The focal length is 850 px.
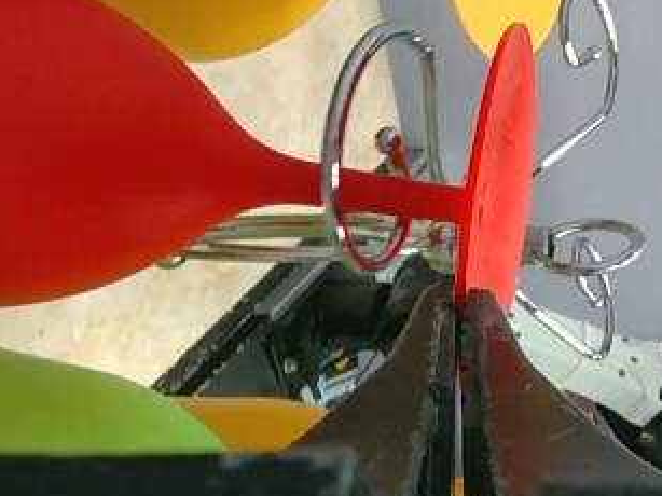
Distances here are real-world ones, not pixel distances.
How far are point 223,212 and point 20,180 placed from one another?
3.9 centimetres

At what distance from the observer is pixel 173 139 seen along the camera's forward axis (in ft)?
0.57

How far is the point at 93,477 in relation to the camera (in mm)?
36

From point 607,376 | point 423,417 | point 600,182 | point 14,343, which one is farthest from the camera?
point 600,182

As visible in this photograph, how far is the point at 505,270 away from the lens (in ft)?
0.57

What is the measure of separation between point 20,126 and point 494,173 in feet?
0.29

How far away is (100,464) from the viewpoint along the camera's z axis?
36mm

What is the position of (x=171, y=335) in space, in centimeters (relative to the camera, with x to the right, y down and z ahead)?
(-11.2, 6.2, 63.6)

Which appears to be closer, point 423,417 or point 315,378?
point 423,417

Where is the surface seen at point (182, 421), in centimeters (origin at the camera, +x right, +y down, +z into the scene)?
(-4.2, 5.0, 25.6)

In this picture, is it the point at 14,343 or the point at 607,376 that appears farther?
the point at 607,376

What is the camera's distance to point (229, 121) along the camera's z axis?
0.18 m

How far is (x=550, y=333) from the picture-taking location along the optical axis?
72.8cm

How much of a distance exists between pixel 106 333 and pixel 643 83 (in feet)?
2.02

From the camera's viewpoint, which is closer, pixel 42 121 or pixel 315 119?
pixel 42 121

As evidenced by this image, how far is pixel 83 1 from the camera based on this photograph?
187 mm

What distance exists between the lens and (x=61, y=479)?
0.120 ft

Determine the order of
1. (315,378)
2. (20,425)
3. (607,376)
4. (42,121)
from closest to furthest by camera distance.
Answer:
(42,121) → (20,425) → (607,376) → (315,378)

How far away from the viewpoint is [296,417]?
329 millimetres

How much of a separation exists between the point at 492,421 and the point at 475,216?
62mm

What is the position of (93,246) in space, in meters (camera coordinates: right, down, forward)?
(-0.046, 0.000, 0.176)

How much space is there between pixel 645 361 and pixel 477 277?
638 millimetres

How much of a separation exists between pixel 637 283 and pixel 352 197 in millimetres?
908
